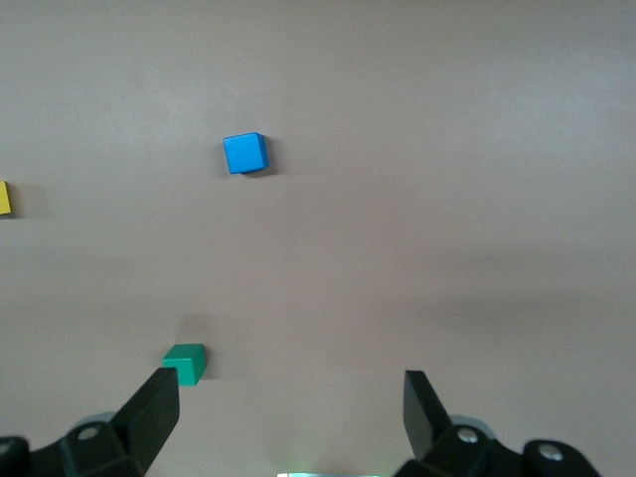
Operator: How far is the small matte bright-blue cube at (245,149) from where the picture was taken? (Unit: inches) Digits only.
Robot: 20.7
Operator: Planning a pinch grasp on the small matte bright-blue cube at (245,149): how wide is it? (Unit: inches) Digits only.
Robot: 2.1
Operator: Compute the depth of the yellow block at (5,208) in camera coordinates. (Unit: inches) Digits only.
Robot: 23.2
